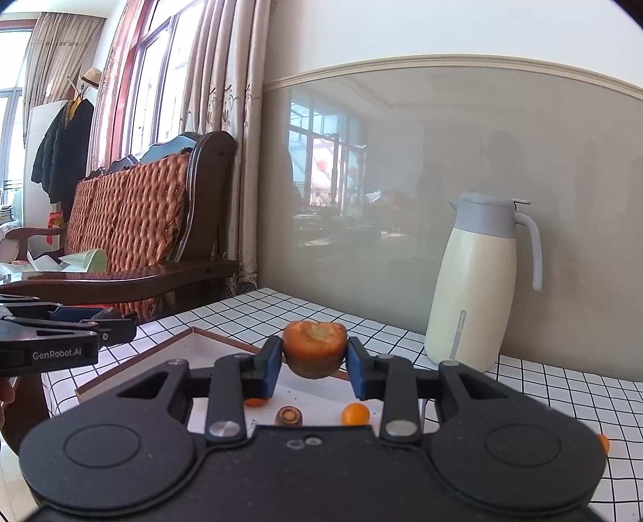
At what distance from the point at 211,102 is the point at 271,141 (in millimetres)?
233

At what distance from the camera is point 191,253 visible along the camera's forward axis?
698mm

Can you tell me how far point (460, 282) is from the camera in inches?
15.71

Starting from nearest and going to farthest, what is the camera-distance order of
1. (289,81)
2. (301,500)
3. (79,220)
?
(301,500) → (289,81) → (79,220)

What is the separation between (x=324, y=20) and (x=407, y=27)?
247mm

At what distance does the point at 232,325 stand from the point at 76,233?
146.0 centimetres

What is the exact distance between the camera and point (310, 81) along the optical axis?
2.100 ft

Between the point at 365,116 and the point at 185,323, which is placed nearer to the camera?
the point at 185,323

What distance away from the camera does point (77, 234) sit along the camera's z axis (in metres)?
1.287

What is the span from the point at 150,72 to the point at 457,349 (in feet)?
7.303

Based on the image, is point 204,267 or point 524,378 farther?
point 204,267

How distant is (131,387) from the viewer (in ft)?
0.219

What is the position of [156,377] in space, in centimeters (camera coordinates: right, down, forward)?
(-4.5, 3.1, 7.4)

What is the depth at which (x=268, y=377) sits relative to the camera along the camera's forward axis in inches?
3.63

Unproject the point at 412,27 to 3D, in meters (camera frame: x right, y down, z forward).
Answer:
(0.223, -0.551, 0.475)

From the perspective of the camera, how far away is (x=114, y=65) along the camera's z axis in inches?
52.65

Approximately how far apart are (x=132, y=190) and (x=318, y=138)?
0.680m

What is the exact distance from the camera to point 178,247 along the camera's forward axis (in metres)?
0.686

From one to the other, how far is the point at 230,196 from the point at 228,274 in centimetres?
20.8

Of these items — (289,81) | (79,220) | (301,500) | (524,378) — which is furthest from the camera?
(79,220)

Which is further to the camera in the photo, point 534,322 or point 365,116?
point 365,116

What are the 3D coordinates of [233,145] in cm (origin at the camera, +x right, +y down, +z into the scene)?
(-21.2, -33.6, 72.6)

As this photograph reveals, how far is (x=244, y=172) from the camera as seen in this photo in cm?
73.7
